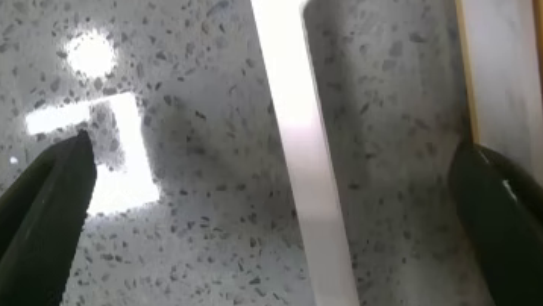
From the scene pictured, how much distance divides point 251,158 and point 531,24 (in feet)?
0.281

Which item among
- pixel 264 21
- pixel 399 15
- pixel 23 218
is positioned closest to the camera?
pixel 23 218

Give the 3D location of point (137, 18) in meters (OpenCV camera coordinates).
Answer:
(-0.042, -0.042, 0.154)

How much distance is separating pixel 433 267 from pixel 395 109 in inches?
2.21

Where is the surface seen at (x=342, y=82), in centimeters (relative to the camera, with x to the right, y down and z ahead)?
(2.2, -2.2, 15.9)

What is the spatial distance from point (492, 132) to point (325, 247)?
5.4 cm

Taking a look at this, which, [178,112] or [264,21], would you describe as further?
[178,112]

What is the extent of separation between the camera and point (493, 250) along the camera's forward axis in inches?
4.23

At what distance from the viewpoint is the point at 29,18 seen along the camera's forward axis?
0.504 feet

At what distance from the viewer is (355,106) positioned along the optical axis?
16.0 cm

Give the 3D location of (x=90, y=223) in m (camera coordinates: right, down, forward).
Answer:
(-0.063, 0.025, 0.167)

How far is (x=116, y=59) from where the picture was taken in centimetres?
15.7

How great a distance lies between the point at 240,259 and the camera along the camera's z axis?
17.0 centimetres

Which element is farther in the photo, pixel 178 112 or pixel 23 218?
pixel 178 112

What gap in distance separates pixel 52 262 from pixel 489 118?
4.48 inches

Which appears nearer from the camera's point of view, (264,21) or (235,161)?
(264,21)

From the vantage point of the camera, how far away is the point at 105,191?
16.5cm

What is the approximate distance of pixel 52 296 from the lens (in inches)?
3.78

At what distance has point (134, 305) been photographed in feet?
0.567

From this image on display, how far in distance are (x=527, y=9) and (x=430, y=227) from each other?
77mm

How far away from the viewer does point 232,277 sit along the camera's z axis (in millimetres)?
171

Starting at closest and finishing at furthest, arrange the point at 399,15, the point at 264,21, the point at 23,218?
1. the point at 23,218
2. the point at 264,21
3. the point at 399,15

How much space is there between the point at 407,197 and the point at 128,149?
9.4cm
